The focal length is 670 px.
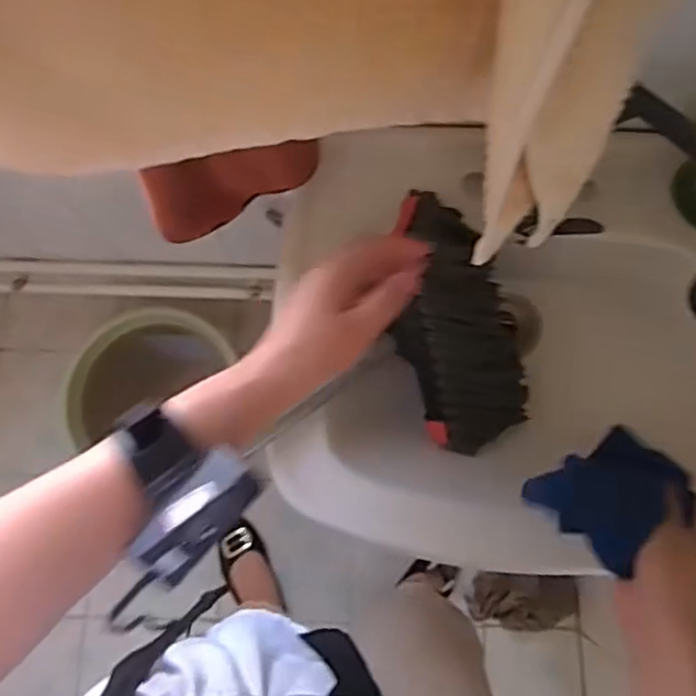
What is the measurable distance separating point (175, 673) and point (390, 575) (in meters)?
0.925

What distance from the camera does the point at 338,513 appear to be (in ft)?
2.154

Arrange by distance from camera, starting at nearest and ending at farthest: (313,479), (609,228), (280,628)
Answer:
1. (280,628)
2. (313,479)
3. (609,228)

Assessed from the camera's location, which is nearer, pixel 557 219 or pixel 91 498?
pixel 557 219

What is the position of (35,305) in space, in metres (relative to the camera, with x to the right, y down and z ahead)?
(-0.677, -0.097, 1.431)

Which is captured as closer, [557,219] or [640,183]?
[557,219]

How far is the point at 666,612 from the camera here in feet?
1.618

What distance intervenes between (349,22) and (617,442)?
471 millimetres

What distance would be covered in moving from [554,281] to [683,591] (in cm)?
40.3

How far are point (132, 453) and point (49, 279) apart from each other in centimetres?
97.3

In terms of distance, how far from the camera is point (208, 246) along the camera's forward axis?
1.222 meters

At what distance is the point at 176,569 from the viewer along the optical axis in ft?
1.162

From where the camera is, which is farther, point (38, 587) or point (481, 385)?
point (481, 385)

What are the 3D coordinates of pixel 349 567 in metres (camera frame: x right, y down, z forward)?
(0.001, 0.406, 1.370)

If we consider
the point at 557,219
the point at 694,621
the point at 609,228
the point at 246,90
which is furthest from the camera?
the point at 609,228

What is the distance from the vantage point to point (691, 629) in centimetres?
47.8

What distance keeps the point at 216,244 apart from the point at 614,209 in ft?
2.409

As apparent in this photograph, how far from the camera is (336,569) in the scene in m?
1.371

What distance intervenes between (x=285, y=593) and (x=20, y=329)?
2.562ft

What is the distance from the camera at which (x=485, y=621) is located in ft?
4.553

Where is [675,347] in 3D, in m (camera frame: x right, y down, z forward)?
(0.350, -0.006, 0.739)

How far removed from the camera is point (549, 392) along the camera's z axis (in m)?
0.862

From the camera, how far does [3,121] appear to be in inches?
9.29
